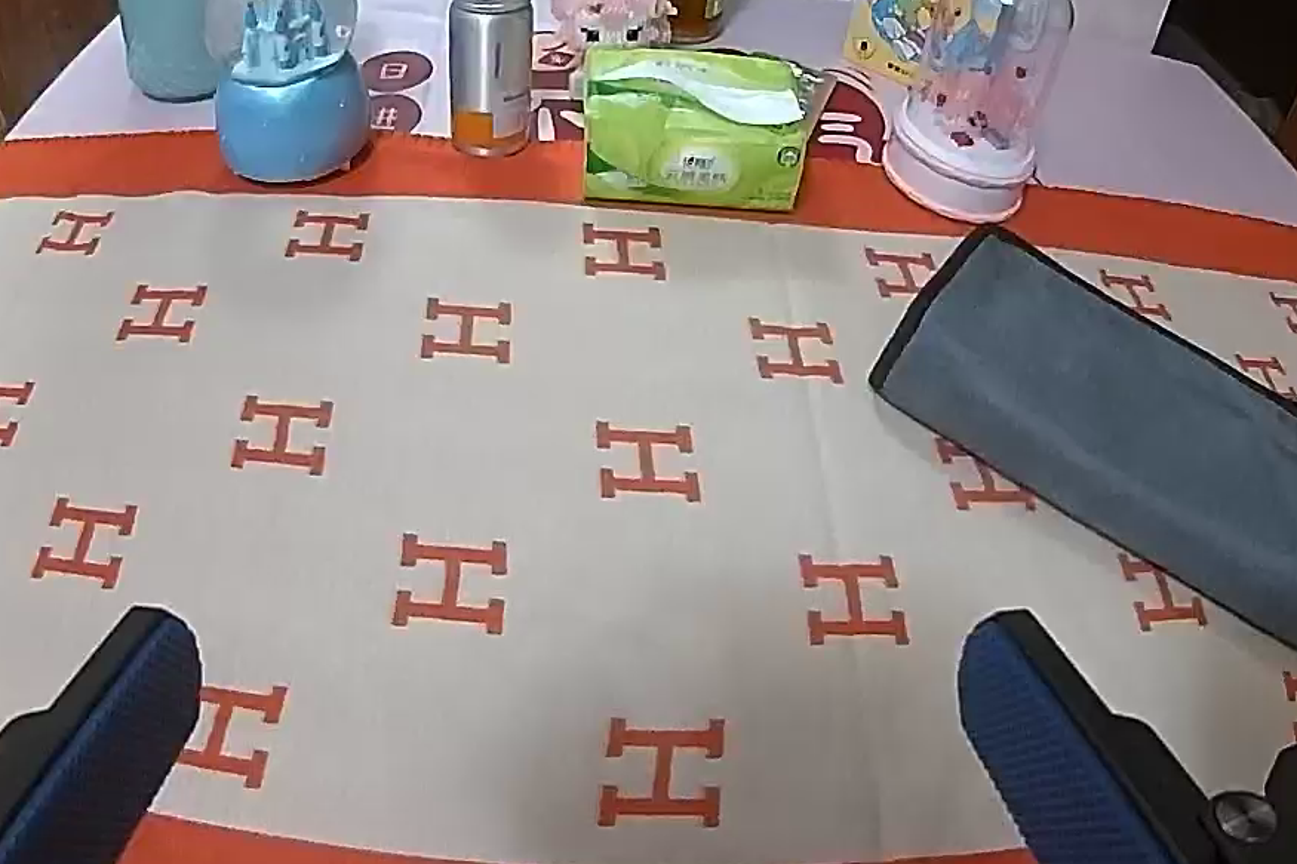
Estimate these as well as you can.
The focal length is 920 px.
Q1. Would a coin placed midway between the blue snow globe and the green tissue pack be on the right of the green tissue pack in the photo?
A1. no

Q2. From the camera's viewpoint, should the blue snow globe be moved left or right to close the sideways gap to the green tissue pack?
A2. right

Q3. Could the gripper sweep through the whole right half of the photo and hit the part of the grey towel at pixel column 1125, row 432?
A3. yes

